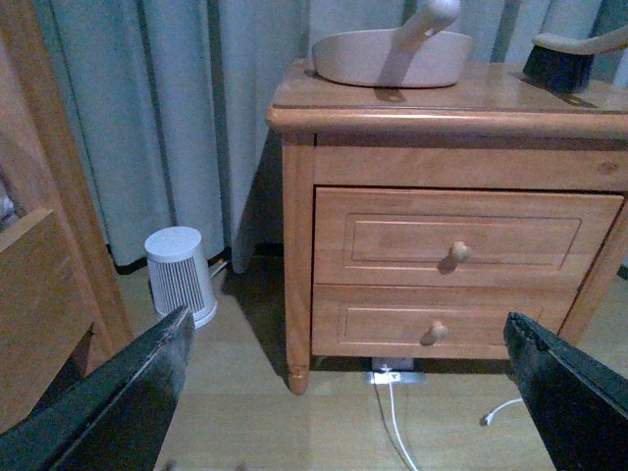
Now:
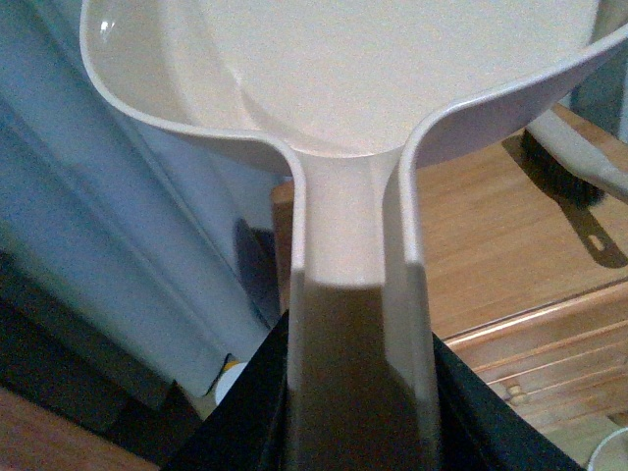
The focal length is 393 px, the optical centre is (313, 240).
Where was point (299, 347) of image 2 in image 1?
moved
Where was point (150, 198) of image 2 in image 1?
[185, 77]
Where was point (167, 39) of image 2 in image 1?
out of view
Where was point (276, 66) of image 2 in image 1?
out of view
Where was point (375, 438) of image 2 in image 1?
out of view
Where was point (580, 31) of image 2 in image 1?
out of view
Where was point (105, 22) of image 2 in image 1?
out of view
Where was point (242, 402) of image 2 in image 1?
on the gripper
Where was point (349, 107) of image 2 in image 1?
out of view
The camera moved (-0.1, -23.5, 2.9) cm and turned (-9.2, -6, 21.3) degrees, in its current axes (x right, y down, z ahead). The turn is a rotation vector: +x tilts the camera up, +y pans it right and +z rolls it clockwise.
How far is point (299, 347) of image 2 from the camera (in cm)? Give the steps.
In image 1: it moved, so can't triangulate
Depth ≈ 7.6 cm
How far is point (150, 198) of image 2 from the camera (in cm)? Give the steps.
In image 1: (185, 77)
Lens distortion: small
Corrected for the turn = (185, 77) rotated by (9.2, 6, -21.3) degrees = (158, 61)
Shift in y = 61 - 198 = -137 px
Pixels from centre = 61 - 240 = -179 px
Depth = (focal length * move down - pixels from centre * move ahead) / shift = (393 * (-23.5) - (-179) * 2.9) / (-137) = (-9235.5 - (-519.1)) / (-137) = -8716.4 / (-137) = 63.6 cm
